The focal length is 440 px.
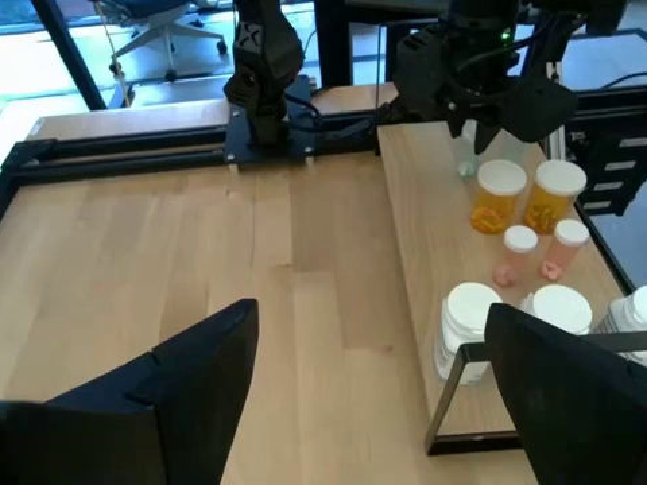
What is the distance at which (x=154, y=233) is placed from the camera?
0.55 m

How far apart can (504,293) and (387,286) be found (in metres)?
0.12

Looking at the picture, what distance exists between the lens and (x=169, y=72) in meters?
2.49

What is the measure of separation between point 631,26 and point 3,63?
3698 millimetres

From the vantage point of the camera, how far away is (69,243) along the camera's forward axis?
0.55m

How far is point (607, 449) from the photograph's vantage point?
0.06m

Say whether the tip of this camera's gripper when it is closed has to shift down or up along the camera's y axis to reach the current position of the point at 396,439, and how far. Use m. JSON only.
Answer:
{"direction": "down", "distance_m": 0.150}

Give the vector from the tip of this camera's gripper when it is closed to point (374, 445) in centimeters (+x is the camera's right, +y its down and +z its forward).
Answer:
(3.0, 15.3, 25.9)

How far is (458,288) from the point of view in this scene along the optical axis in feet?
1.03

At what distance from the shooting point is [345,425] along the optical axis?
1.250ft

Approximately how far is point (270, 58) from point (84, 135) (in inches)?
14.41

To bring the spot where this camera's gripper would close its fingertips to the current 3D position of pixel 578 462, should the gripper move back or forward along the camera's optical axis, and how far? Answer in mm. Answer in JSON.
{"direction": "back", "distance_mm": 39}

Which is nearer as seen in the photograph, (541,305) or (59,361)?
(541,305)

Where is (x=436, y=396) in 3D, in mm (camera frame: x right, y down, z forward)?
(90, 124, 346)

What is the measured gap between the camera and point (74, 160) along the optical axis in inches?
25.47

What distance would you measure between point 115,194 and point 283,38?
0.31 metres

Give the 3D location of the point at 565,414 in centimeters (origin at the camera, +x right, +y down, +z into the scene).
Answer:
(4.2, 3.0, 7.3)

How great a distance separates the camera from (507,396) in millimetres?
93

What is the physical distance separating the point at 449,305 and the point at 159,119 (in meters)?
0.58

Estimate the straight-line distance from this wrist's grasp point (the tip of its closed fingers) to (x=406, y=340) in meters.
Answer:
0.34

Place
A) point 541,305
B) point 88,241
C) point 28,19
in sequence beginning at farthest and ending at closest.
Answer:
point 28,19, point 88,241, point 541,305

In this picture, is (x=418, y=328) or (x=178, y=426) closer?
(x=178, y=426)

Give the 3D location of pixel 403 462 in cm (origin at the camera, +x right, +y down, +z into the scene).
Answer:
(6.7, 18.3, 35.8)

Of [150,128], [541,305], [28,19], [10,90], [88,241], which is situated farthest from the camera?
[28,19]

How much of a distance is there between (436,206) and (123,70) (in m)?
2.60

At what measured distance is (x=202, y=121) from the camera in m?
0.69

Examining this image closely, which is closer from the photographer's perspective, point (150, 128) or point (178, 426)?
point (178, 426)
